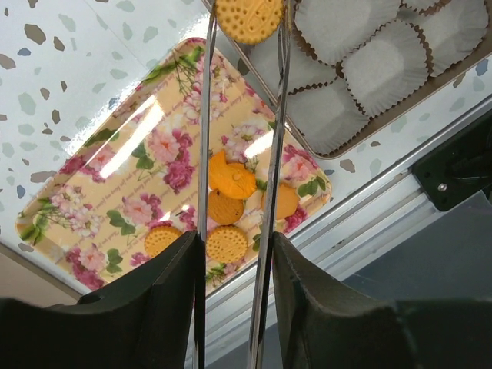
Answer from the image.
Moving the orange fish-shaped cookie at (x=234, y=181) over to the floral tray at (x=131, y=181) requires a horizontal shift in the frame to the left.
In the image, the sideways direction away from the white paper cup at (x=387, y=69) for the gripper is left.
